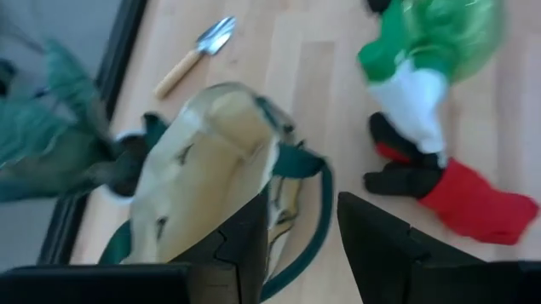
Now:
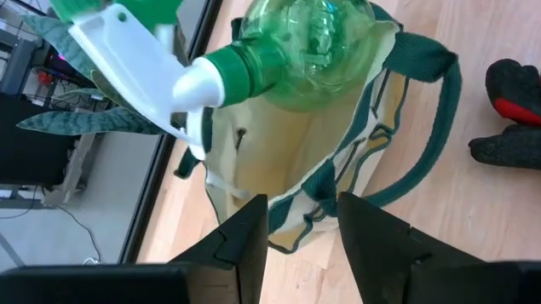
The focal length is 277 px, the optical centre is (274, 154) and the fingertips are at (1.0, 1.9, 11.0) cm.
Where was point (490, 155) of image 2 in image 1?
[379, 186]
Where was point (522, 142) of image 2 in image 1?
[397, 177]
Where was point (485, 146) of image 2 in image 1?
[374, 180]
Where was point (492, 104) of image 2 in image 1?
[375, 146]
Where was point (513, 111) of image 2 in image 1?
[389, 153]
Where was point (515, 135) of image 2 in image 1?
[393, 171]
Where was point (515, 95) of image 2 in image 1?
[390, 141]
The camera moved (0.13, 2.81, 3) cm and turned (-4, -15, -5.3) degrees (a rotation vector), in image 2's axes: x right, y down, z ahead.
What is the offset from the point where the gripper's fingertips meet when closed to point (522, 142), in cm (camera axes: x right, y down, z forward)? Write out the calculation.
In image 1: (397, 177)
Lens distortion: small
With the camera's turn undone = (397, 177) rotated by (4, 15, 5.3) degrees = (494, 177)
Disparity in y = 177 - 142 = 35 px
Pixels from centre = 177 - 154 = 23 px
Depth = (focal length × move down - pixels from centre × move ahead) / disparity = (277 × 2.81 - 23 × 3) / 35 = (778.37 - 69) / 35 = 709.37 / 35 = 20.3 cm
Right of the camera ≈ 18.4 cm
Down from the camera ≈ -0.9 cm
From the fingertips = (right, down, depth) - fingertips = (18.4, -0.9, 20.3) - (1.0, 1.9, 11.0) = (17.4, -2.8, 9.3) cm
If I closed now, would that point be between the fingertips? no
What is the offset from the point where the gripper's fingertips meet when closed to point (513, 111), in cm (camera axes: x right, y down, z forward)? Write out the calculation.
In image 1: (389, 153)
Lens distortion: small
With the camera's turn undone = (389, 153) rotated by (4, 15, 5.3) degrees = (488, 148)
Disparity in y = 148 - 111 = 37 px
Pixels from centre = 148 - 154 = -6 px
Depth = (focal length × move down - pixels from centre × move ahead) / disparity = (277 × 2.81 - (-6) × 3) / 37 = (778.37 - (-18)) / 37 = 796.37 / 37 = 21.5 cm
Right of the camera ≈ 18.8 cm
Down from the camera ≈ -3.3 cm
From the fingertips = (right, down, depth) - fingertips = (18.8, -3.3, 21.5) - (1.0, 1.9, 11.0) = (17.8, -5.2, 10.5) cm
If I closed now, would that point be between the fingertips? no
